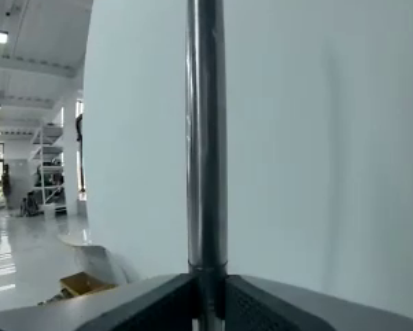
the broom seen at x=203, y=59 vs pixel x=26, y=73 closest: The broom seen at x=203, y=59
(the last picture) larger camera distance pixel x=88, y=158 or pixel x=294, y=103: Pixel x=88, y=158
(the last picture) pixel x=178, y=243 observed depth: 18 inches
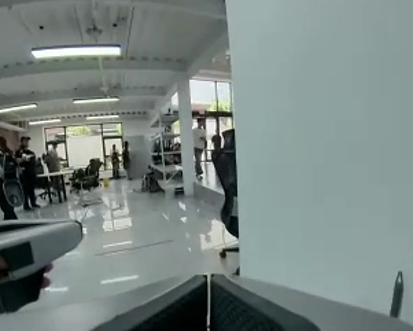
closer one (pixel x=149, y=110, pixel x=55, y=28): Pixel x=55, y=28
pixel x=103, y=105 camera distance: 189 inches
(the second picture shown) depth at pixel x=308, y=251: 25 inches
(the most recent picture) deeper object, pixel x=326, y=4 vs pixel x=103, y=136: Pixel x=103, y=136
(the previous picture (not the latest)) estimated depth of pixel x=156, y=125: 20 inches
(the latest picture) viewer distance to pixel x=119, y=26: 110 inches
